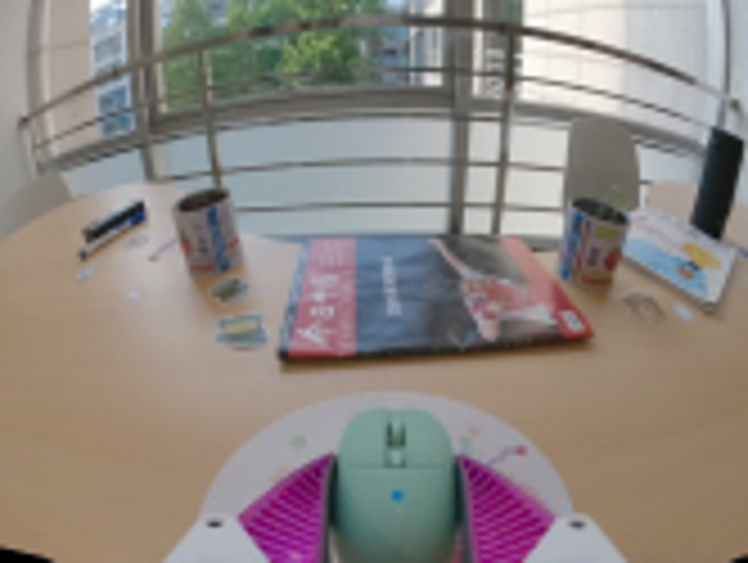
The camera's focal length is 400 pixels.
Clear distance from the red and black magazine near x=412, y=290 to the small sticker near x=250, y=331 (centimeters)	1.7 centimetres
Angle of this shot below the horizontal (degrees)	33 deg
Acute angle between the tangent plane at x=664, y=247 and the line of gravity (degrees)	90 deg
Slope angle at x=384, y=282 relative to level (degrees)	1 deg
